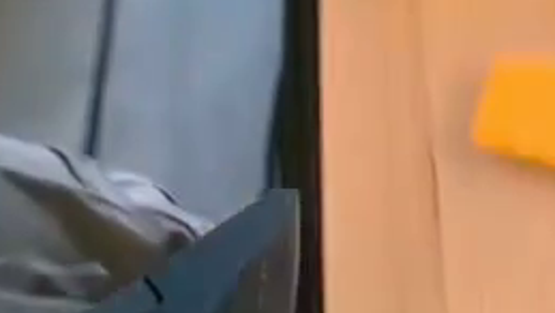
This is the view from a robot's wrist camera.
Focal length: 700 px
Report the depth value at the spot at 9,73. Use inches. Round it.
105 in.
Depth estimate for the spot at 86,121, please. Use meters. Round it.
The depth is 2.18 m.
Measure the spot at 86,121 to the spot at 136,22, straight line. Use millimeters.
Roughly 327 mm in a straight line.
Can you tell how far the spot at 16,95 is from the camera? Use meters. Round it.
Estimated at 2.57 m.
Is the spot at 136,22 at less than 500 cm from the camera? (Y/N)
Y
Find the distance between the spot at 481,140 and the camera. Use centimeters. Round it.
21 cm.
